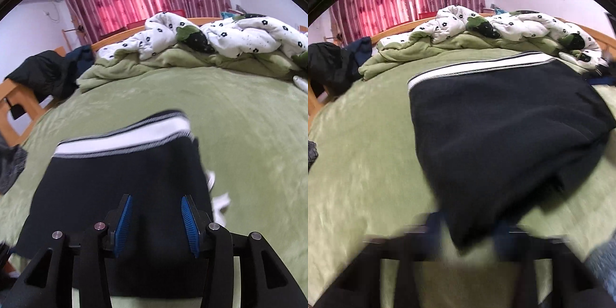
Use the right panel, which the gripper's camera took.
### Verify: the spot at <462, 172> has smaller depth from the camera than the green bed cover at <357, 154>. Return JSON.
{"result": true}

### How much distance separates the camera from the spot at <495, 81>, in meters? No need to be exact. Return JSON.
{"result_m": 0.20}

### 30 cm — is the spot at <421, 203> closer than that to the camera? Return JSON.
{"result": true}

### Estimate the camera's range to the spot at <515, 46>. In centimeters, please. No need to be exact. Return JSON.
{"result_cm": 61}

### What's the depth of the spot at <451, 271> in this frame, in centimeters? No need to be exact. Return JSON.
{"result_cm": 9}

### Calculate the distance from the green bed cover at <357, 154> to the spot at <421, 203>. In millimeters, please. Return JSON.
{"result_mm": 167}

